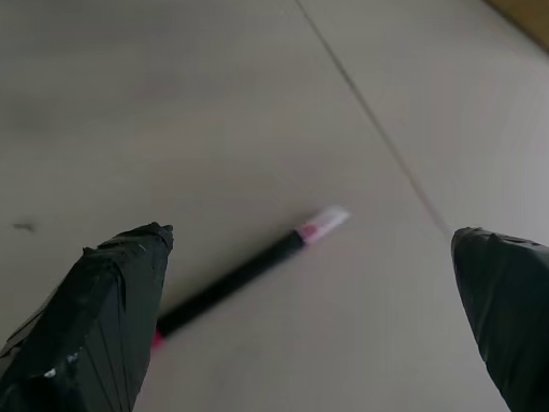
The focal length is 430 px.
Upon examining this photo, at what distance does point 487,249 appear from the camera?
0.285 ft

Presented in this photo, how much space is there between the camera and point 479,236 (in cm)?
9.1

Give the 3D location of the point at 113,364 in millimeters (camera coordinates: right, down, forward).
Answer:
(-26, 25, 67)

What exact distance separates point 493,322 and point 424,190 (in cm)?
19.4

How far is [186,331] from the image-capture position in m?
0.18

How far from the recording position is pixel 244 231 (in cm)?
21.5

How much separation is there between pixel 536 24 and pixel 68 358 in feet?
1.57

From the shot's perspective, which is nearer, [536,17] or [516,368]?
[516,368]

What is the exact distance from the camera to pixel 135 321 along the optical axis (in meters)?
0.08

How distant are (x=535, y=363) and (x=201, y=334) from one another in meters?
0.14

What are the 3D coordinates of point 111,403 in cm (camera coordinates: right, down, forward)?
(-2.6, 3.2, 6.7)

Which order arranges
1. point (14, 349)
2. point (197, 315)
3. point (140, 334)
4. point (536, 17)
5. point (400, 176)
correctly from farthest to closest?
point (536, 17), point (400, 176), point (197, 315), point (140, 334), point (14, 349)

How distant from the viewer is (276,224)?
0.22 meters

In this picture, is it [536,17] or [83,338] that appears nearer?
[83,338]

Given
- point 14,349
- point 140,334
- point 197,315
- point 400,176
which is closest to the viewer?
point 14,349

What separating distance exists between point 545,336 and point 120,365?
70 mm

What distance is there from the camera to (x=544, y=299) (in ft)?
0.23

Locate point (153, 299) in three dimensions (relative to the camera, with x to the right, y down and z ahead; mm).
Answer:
(-26, 20, 90)

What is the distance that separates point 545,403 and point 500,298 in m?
0.02

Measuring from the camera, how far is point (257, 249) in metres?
0.21

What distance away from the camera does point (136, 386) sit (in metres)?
0.08

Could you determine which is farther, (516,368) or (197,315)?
(197,315)

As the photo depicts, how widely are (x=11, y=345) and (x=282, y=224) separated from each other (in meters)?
0.17
